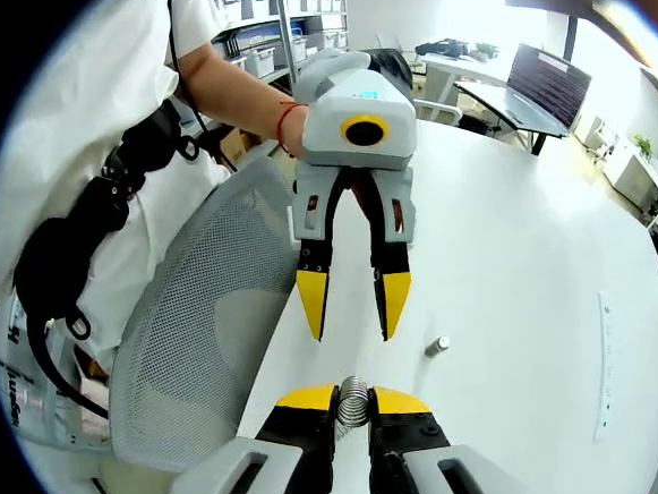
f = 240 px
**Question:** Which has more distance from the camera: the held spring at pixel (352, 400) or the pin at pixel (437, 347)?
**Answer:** the pin

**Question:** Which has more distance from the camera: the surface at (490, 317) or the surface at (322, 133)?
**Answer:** the surface at (490, 317)

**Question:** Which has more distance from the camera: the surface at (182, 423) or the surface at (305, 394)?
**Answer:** the surface at (182, 423)

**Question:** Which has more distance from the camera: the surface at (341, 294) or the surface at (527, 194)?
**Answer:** the surface at (527, 194)

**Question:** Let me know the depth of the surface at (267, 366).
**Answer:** 27.5 centimetres

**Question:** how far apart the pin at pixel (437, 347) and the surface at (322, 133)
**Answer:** 22.3 centimetres

